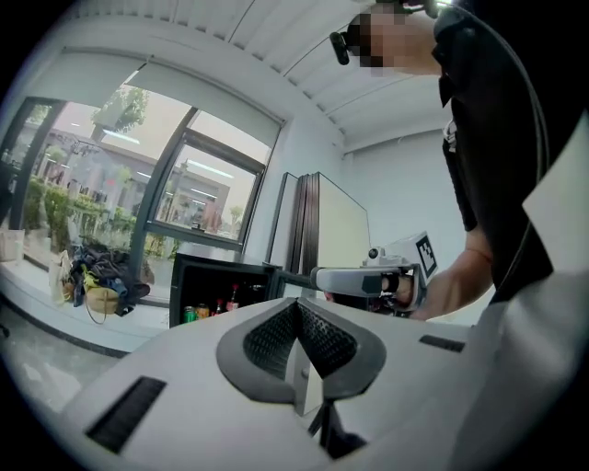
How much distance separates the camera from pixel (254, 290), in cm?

56.7

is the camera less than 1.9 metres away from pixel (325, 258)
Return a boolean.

True

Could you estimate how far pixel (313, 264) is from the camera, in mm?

844

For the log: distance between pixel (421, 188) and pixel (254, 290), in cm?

176.1

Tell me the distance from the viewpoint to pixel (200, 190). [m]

1.062

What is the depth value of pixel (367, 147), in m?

1.690

